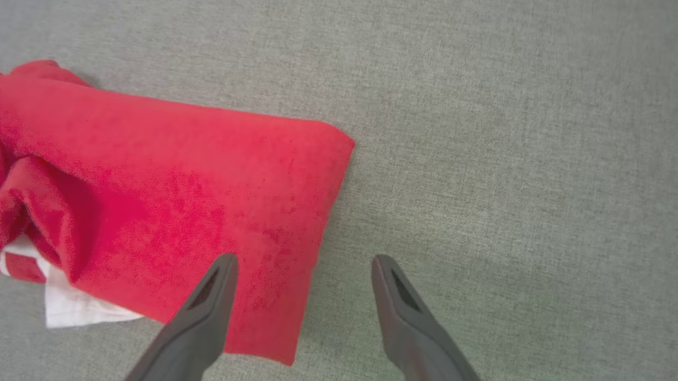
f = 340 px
Operator: Distance, the spot at (171, 6) to the spot at (647, 333), in centimetres? Answer in JSON.
Robot: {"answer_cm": 32.4}
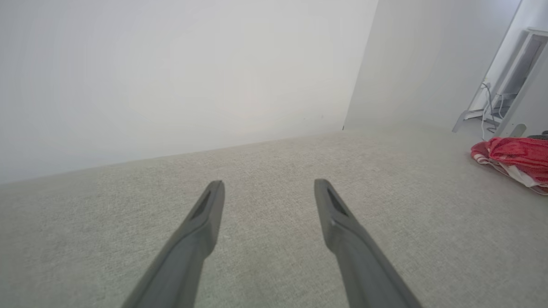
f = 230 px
Operator: Distance, the spot at (473, 230) to the spot at (263, 92), in centimetres? Answer in JSON.
Robot: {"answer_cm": 43.5}
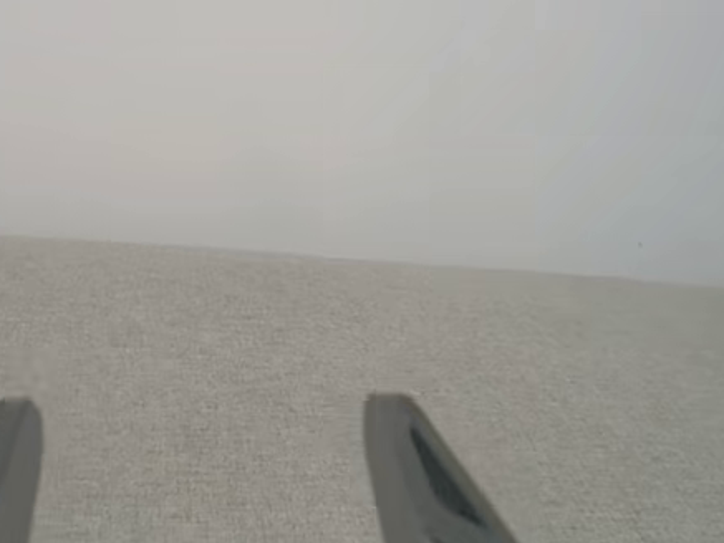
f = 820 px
Operator: Distance, the spot at (184, 20) to the spot at (229, 91), in centimetres? Answer in JSON.
Robot: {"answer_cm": 6.6}
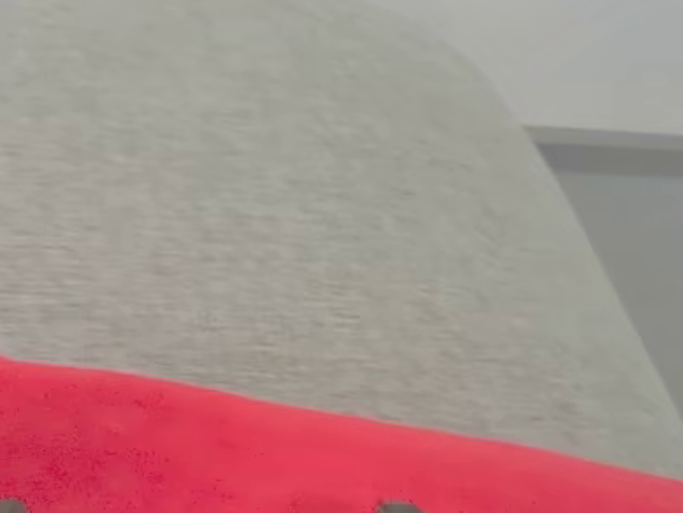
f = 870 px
Operator: Distance, the spot at (529, 97) to the spot at (399, 120), in centimetres? Answer in JSON.
Robot: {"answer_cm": 42.6}
